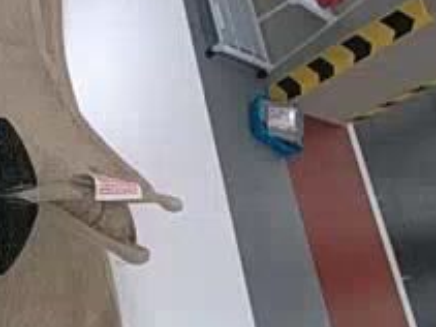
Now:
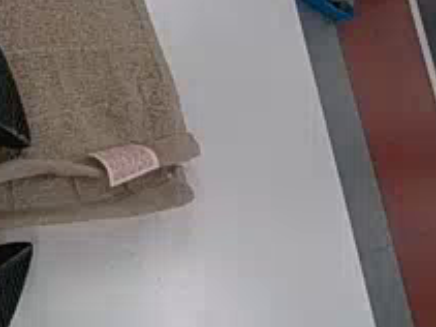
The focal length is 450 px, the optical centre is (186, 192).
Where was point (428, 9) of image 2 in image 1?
[367, 144]
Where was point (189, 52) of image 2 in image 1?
[149, 286]
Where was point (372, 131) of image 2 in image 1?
[320, 256]
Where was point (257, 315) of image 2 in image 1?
out of view
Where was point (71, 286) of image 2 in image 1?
out of view
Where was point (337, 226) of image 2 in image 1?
out of view
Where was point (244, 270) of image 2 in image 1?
out of view
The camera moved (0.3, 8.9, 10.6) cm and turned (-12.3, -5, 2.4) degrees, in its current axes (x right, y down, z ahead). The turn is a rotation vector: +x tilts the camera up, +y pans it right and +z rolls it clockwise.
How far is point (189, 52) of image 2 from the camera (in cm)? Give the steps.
In image 1: (149, 286)
Lens distortion: small
Without the rotation = (149, 286) rotated by (12.3, 5, -2.4) degrees = (191, 189)
Parallax in y = 189 - 52 = 137 px
Pixels from centre = 189 - 192 = -3 px
Depth = (focal length * move down - pixels from centre * move ahead) / parallax = (450 * 8.9 - (-3) * 10.6) / 137 = (4005 - (-31.8)) / 137 = 4036.8 / 137 = 29.5 cm
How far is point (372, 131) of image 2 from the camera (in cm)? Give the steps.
In image 1: (320, 256)
Lens distortion: small
Without the rotation = (320, 256) rotated by (12.3, 5, -2.4) degrees = (364, 153)
Parallax in y = 153 - 131 = 22 px
Pixels from centre = 153 - 192 = -39 px
Depth = (focal length * move down - pixels from centre * move ahead) / parallax = (450 * 8.9 - (-39) * 10.6) / 22 = (4005 - (-413.4)) / 22 = 4418.4 / 22 = 200.8 cm
